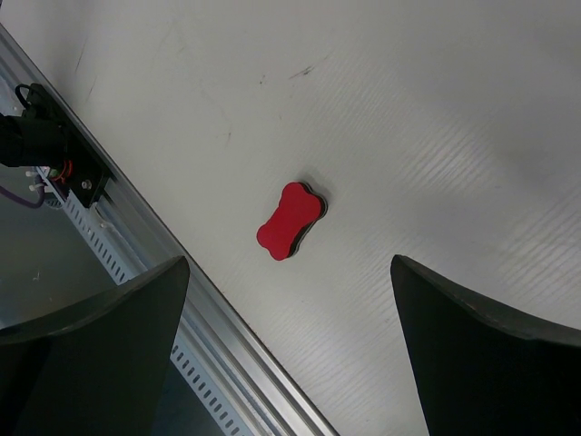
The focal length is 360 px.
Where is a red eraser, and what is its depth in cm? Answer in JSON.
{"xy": [301, 208], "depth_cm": 30.9}
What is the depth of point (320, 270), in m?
0.33
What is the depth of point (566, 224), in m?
0.23
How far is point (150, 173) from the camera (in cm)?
42.0
